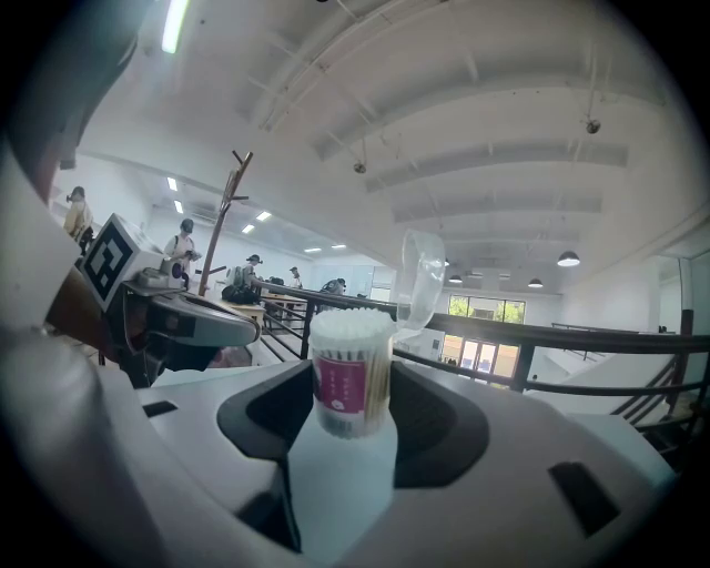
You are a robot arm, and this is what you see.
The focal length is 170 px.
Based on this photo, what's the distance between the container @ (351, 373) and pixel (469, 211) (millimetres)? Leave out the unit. 5038
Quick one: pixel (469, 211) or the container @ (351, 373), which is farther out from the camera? pixel (469, 211)
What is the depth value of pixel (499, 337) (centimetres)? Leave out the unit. 54.7
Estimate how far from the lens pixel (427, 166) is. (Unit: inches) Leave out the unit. 119.5
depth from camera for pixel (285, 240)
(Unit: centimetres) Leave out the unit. 554.6
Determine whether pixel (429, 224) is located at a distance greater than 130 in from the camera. Yes.
